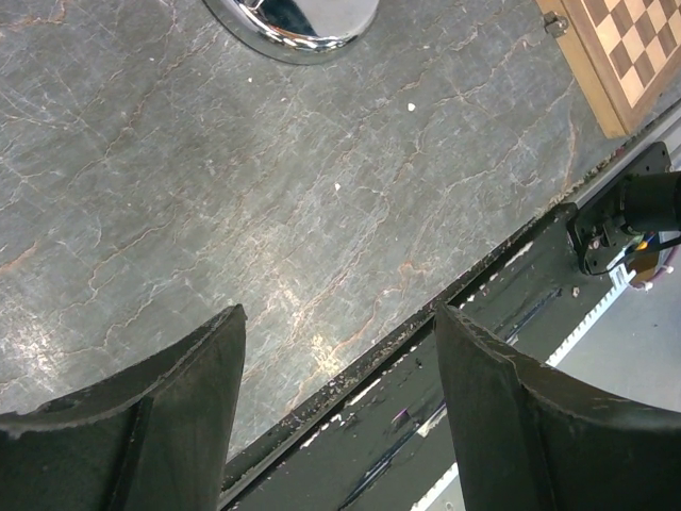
Question: Can you tell how far pixel (322, 119) is from the camera?
Options: 73.1cm | 329.6cm | 155.2cm | 34.4cm
Answer: 34.4cm

Question: how far is pixel (324, 398) from pixel (14, 285) in real life
Options: 37.7cm | 21.3cm
Answer: 21.3cm

Question: Which is the more faraway one, pixel (14, 285) or pixel (324, 398)?
Options: pixel (14, 285) | pixel (324, 398)
Answer: pixel (324, 398)

Question: Is pixel (181, 152) less than 70cm from the camera?
Options: Yes | No
Answer: Yes

Question: How far away does pixel (353, 425) sit from the point where this was shot?
Options: 70.0cm | 35.9cm | 18.4cm | 136.4cm
Answer: 35.9cm

